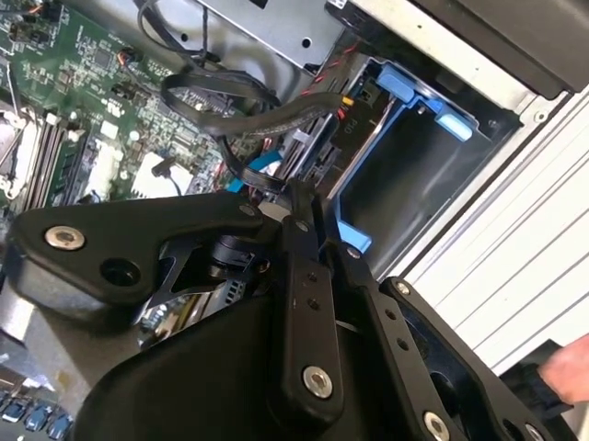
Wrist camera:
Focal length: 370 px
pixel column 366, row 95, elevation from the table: 14.2 cm
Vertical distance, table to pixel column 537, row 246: 0.0 cm
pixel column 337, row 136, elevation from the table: 14.6 cm
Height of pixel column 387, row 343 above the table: 25.4 cm
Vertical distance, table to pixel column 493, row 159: 15.9 cm
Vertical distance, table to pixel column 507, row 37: 16.2 cm
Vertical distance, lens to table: 31.6 cm
